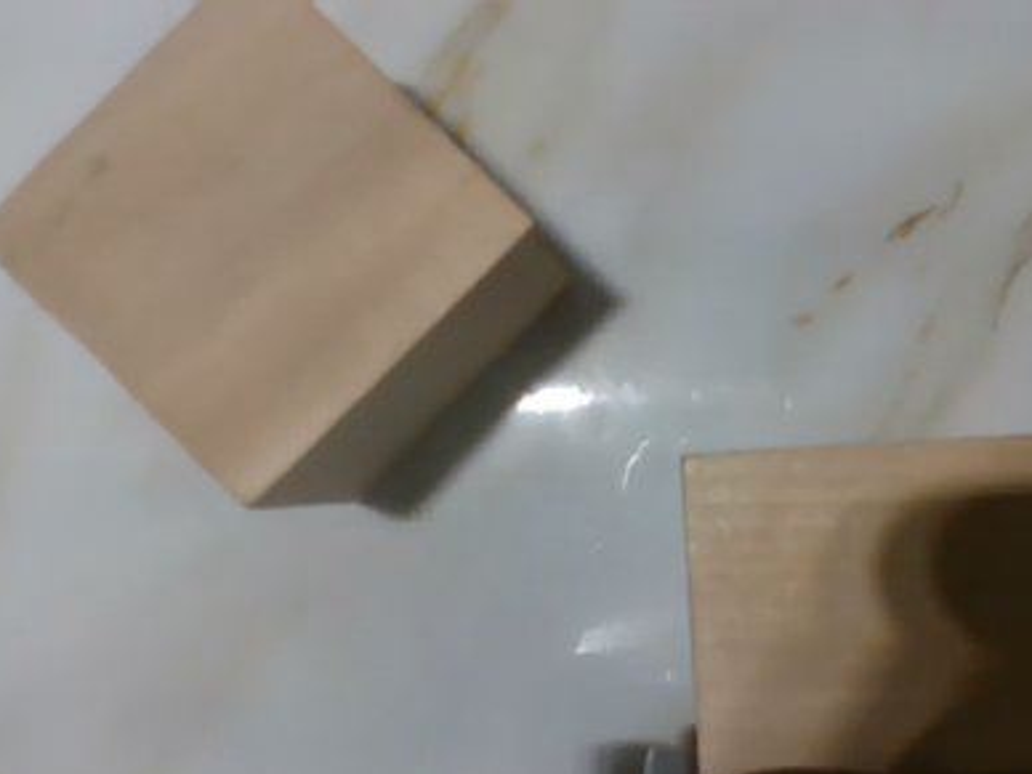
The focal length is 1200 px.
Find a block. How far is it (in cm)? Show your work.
Position in the image: (259, 235)
Endpoints: (136, 394), (416, 110)
Apparent size = sqrt((416 - 136)^2 + (394 - 110)^2) = 399 px
Real size ≈ 5.9 cm
Distance = focal length * real size / apparent size = 1200 * 5.9 / 399 = 17.7 cm
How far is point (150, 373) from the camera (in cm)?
17.8
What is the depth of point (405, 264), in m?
0.177
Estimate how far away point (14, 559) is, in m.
0.237
